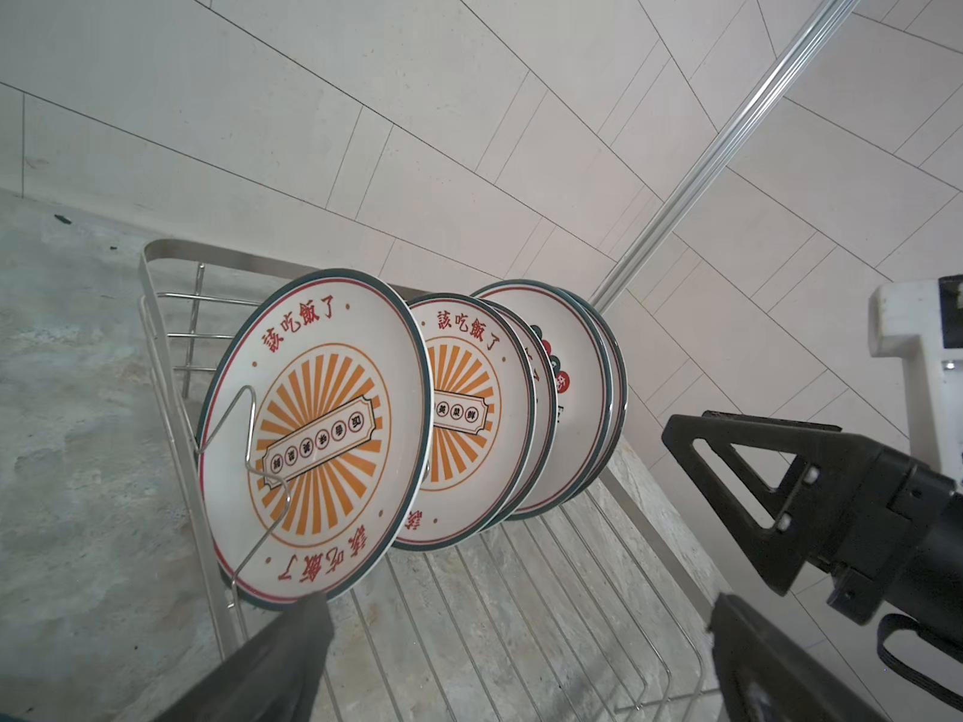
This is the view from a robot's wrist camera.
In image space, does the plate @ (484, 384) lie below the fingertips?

no

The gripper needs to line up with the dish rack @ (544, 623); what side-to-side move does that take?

right by 2.7 centimetres

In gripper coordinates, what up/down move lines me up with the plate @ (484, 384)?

down by 4.7 centimetres

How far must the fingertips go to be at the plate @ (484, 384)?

21.3 centimetres

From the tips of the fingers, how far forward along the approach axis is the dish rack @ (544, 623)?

17.4 centimetres

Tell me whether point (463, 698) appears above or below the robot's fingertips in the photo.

below

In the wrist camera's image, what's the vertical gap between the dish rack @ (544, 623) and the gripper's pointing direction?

down by 25.5 centimetres

